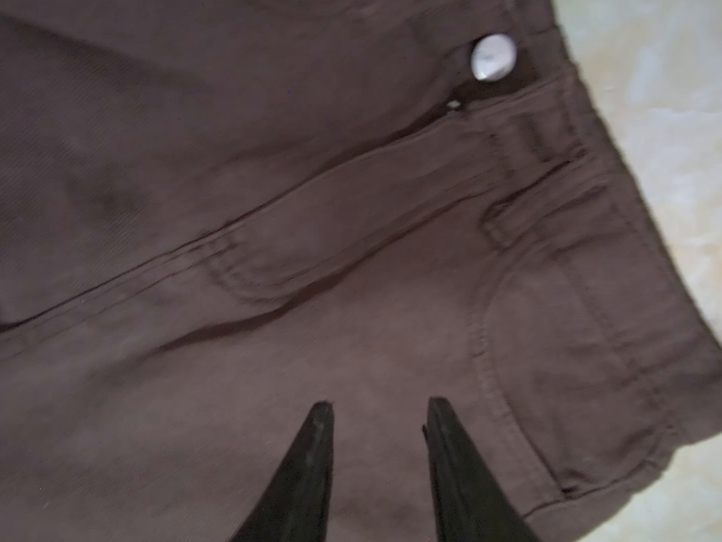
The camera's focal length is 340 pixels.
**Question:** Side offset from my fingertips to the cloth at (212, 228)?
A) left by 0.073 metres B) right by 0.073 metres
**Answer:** A

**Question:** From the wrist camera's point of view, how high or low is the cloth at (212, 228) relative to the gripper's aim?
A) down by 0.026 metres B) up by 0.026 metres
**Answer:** B

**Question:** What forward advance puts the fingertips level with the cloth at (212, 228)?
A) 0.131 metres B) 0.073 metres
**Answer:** B

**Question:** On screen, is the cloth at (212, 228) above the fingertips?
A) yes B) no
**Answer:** A

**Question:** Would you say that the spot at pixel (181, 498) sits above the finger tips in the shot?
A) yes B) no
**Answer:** B

